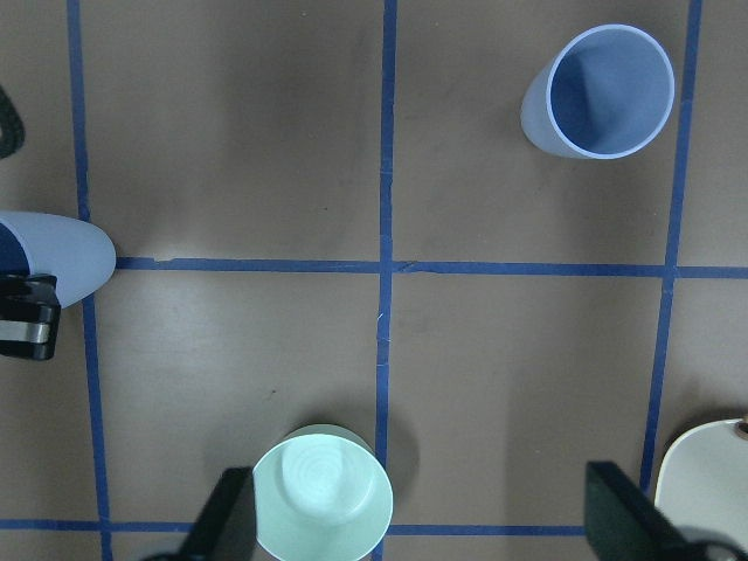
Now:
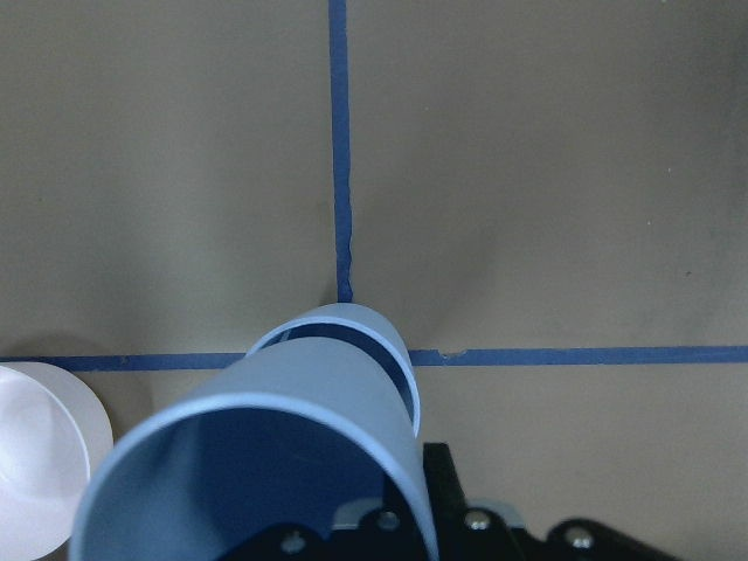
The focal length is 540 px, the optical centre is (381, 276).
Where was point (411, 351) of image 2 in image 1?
[134, 258]
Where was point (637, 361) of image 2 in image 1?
[292, 270]
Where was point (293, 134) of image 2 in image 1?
[42, 95]
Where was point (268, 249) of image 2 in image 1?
[26, 179]
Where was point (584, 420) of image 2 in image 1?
[257, 310]
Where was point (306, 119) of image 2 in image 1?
[52, 84]
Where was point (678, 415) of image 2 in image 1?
[321, 308]
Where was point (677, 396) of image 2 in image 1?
[319, 295]
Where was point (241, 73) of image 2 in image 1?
[2, 47]
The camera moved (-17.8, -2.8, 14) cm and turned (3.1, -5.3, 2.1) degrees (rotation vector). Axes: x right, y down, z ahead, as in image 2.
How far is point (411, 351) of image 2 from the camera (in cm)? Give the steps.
Match in image 1: (134, 258)
Lens distortion: small
Without the rotation = (134, 258) rotated by (-3.1, 5.3, -2.1) degrees = (192, 295)
Disparity in x = 192 − 411 = -219 px
Pixels from centre = 192 − 381 = -189 px
Depth = (focal length × move right − pixels from centre × move ahead) / disparity = (540 × (-17.8) − (-189) × 14) / (-219) = (-9612 − (-2646)) / (-219) = -6966 / (-219) = 31.8 cm
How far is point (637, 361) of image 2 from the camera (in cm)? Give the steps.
Match in image 1: (292, 270)
Lens distortion: small
Without the rotation = (292, 270) rotated by (-3.1, 5.3, -2.1) degrees = (343, 301)
Disparity in x = 343 − 637 = -294 px
Pixels from centre = 343 − 381 = -38 px
Depth = (focal length × move right − pixels from centre × move ahead) / disparity = (540 × (-17.8) − (-38) × 14) / (-294) = (-9612 − (-532)) / (-294) = -9080 / (-294) = 30.9 cm
